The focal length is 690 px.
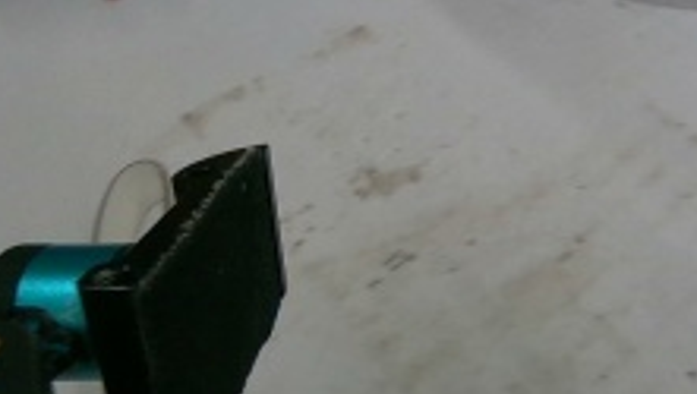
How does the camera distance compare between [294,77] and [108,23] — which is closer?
[294,77]

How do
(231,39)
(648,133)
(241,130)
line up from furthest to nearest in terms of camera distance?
(231,39), (241,130), (648,133)

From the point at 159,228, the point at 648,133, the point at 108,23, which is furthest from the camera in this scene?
the point at 108,23

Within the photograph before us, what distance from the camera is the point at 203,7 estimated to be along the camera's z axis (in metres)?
0.290

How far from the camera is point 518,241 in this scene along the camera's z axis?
0.185 meters

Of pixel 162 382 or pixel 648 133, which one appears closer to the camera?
pixel 162 382

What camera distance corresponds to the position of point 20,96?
273 millimetres

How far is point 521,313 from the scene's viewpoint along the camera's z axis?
170mm

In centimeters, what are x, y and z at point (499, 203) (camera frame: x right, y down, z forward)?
(4.4, 0.2, 19.5)

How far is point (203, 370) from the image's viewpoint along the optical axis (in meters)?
0.086

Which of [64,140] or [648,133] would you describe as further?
[64,140]

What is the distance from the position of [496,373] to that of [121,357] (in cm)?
10.7

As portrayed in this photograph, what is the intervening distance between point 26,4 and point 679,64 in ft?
0.862

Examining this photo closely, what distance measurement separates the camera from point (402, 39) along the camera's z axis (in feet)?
0.833

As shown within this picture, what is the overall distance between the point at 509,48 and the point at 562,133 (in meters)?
0.047

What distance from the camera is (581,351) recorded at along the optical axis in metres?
0.160

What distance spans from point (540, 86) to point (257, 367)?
127 mm

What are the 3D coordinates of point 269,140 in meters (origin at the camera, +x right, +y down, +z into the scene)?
(-0.024, -0.018, 0.232)

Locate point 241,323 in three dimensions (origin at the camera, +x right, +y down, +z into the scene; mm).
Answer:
(-14, 17, 97)

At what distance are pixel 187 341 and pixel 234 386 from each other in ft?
0.043

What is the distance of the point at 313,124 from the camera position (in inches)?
9.14

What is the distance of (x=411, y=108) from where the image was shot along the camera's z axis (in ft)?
0.750

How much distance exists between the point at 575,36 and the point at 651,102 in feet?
0.137
